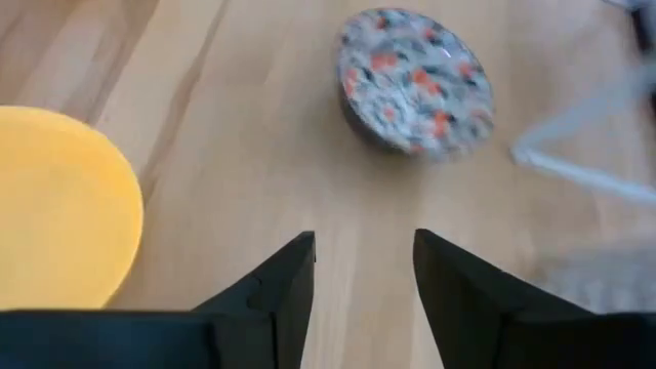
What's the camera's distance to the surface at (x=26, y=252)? 17.8 centimeters
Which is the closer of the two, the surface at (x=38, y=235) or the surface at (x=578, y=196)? the surface at (x=38, y=235)
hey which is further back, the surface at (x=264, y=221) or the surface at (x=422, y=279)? the surface at (x=264, y=221)
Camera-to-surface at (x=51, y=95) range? 21.3 centimeters
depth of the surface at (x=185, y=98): 23.8 centimeters
